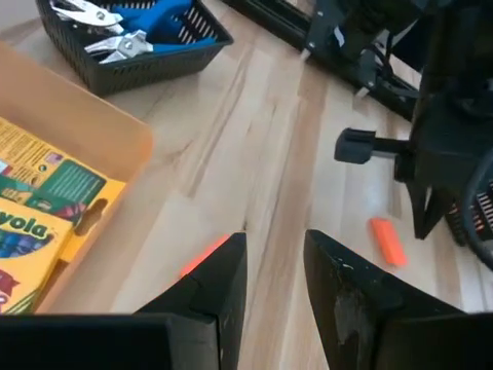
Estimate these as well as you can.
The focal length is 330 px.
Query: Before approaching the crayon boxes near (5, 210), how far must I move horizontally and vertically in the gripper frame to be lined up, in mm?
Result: 162 mm to the left, 27 mm down
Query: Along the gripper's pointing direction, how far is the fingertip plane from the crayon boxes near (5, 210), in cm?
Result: 9.2 cm
